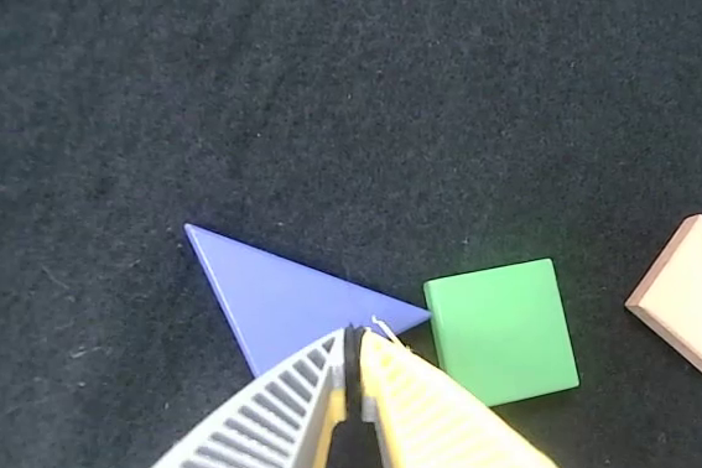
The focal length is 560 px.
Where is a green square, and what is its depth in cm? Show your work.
Position in the image: (502, 331)
Endpoints: (487, 268), (515, 402)
Span in pixels = √((515 - 487)² + (402 - 268)²) = 137 px
Real span ≈ 3.5 cm
Distance from the camera = focal length × real span / span in pixels = 560 × 3.5 / 137 = 14.3 cm
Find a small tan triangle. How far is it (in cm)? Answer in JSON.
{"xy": [687, 300], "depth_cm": 15.9}
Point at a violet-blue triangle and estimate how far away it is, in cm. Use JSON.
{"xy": [280, 300], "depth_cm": 14.0}
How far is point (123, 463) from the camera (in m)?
0.136
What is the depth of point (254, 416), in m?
0.100
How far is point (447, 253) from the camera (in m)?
0.157
